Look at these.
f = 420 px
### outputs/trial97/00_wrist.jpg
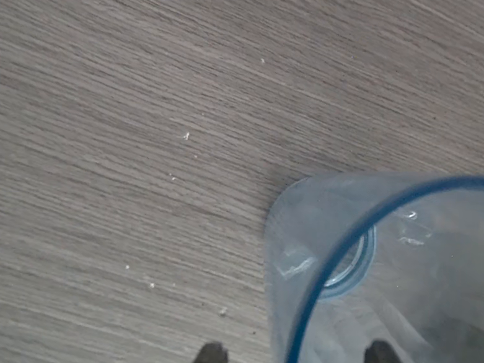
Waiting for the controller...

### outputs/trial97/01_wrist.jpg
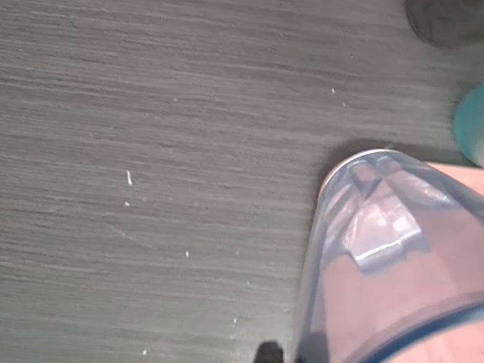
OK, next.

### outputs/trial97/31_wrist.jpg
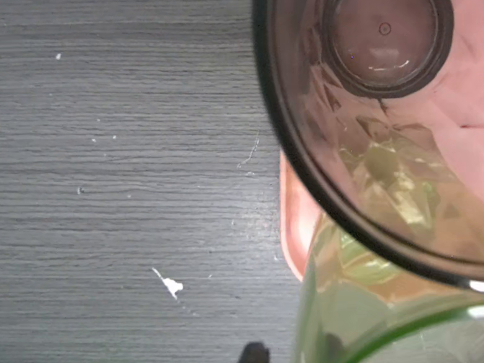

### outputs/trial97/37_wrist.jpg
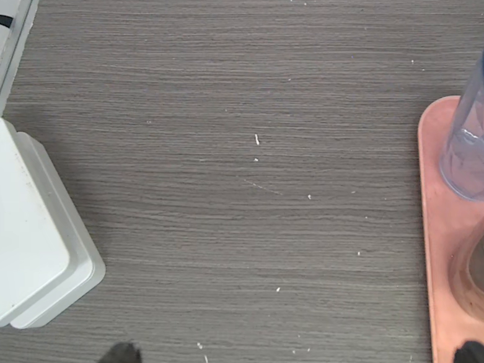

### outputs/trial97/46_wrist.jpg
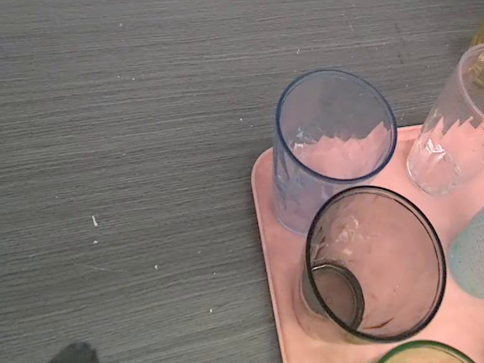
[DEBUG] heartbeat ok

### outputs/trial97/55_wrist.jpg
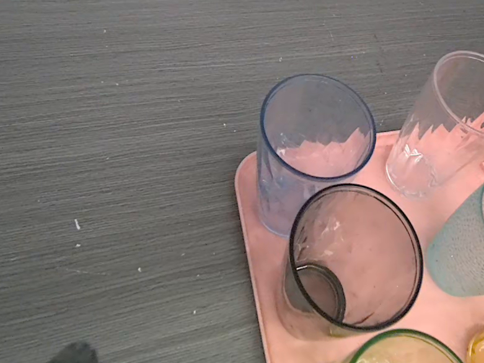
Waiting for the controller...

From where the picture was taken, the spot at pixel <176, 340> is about 35.8 cm away.
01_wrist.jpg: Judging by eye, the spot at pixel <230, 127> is 31.0 cm from the camera.
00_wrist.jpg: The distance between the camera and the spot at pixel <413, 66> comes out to 22.5 cm.
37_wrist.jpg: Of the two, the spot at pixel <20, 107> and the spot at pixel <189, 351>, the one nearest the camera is the spot at pixel <189, 351>.
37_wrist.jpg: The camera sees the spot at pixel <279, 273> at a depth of 33.6 cm.
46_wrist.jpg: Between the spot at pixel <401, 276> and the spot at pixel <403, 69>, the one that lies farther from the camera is the spot at pixel <403, 69>.
